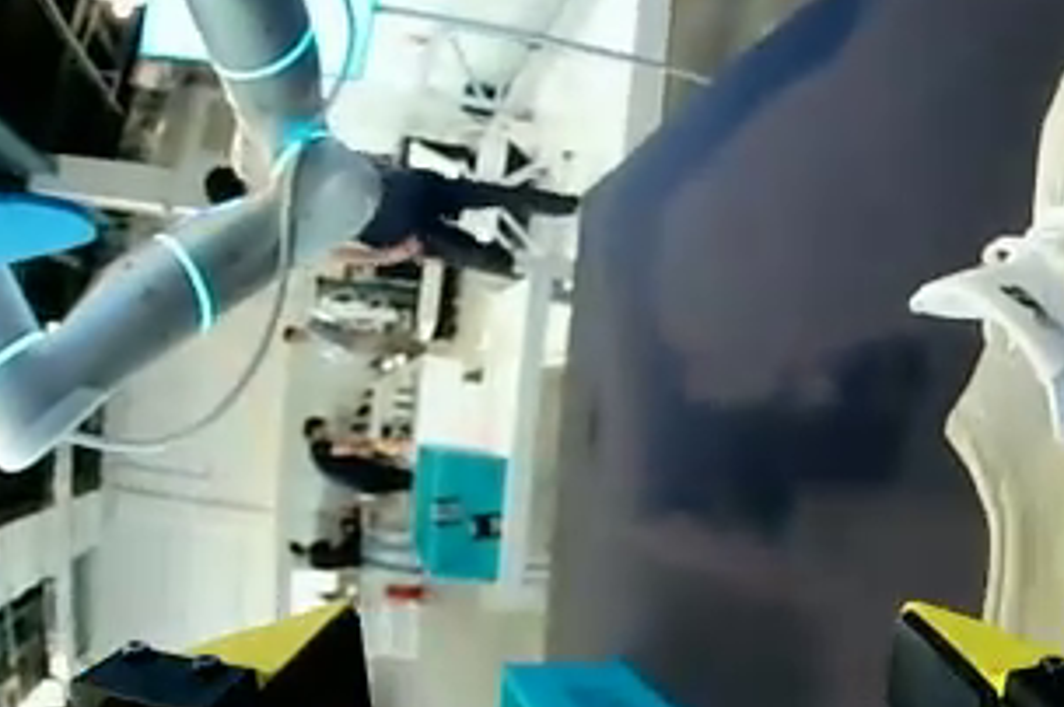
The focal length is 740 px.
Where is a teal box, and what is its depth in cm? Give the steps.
Location: (456, 484)
Edge pixels: (460, 449), (460, 579)
Size in the image = 579 − 449 = 130 px
True size ≈ 29.5 cm
Distance from the camera = focal length × true size ÷ size in the image = 740 × 29.5 ÷ 130 = 167.9 cm
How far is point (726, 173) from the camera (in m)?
0.709
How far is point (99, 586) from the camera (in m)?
5.417
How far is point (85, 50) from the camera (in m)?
5.083
